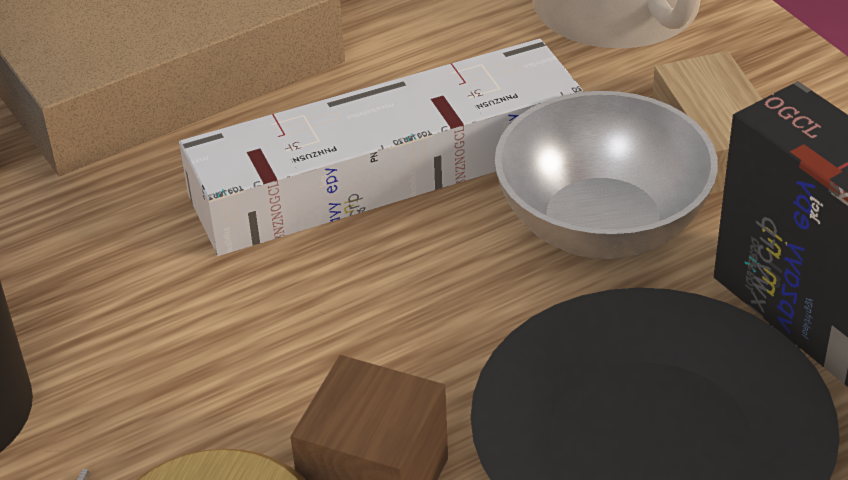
sensor-to-box located at (364, 146) distance - 0.757 metres.
real distance the box located at (364, 146) to the bowl located at (605, 172) - 0.118 metres.
more distant: point (625, 442) or the bowl located at (605, 172) - The bowl located at (605, 172).
the block located at (372, 426) depth estimate - 0.620 metres.
point (378, 432) compared to point (80, 257), nearer - Point (378, 432).
distance camera to point (490, 4) - 0.899 metres.
range to point (843, 320) - 0.668 metres.
